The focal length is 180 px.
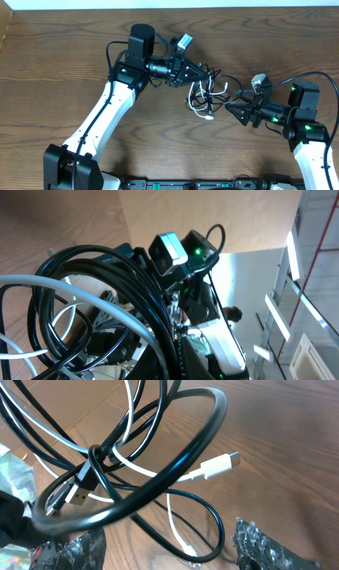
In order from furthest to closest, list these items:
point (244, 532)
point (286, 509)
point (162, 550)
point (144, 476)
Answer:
point (144, 476), point (162, 550), point (286, 509), point (244, 532)

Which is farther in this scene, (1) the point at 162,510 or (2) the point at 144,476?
(2) the point at 144,476

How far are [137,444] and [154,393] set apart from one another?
0.841 ft

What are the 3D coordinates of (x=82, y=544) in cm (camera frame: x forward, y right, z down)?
(7.3, -3.5, 2.8)

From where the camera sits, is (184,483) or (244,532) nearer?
(244,532)

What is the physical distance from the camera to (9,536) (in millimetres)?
371

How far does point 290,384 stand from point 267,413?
0.293 feet

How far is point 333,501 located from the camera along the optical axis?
0.796ft

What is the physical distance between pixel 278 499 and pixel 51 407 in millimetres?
922

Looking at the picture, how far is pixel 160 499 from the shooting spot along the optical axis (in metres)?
0.375

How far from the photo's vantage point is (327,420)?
0.311 metres

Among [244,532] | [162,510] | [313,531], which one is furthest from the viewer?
[162,510]

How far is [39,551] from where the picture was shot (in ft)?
1.343

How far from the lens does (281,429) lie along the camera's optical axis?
1.114 ft

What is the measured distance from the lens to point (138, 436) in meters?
0.549

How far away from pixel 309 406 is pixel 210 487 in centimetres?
23.5

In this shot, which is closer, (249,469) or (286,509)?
(286,509)

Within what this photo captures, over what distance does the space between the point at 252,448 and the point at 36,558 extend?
51.5 centimetres

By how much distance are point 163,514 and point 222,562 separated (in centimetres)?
13.5

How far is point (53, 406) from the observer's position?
0.796 metres

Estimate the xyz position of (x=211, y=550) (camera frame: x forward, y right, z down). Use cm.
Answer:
(27.5, 6.3, 11.4)

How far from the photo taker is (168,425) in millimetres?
512

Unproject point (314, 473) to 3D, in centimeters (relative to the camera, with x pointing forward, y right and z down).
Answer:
(27.2, 21.2, -0.2)
